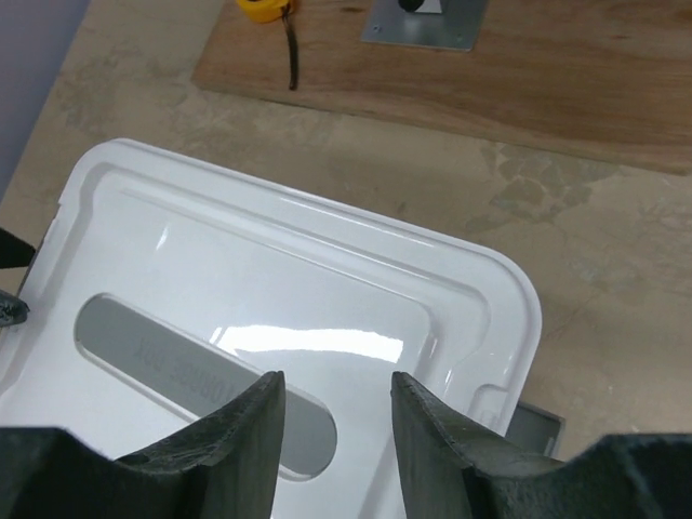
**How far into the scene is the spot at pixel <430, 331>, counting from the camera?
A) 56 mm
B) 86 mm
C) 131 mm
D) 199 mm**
D

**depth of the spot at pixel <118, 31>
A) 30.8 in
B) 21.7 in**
B

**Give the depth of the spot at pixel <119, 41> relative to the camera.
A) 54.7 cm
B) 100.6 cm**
A

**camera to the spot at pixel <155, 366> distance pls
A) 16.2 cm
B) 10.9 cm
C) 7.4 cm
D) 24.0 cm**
D

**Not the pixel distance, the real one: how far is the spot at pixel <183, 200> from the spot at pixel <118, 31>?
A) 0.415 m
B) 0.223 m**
A

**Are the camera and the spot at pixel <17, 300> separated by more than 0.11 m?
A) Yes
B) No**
A

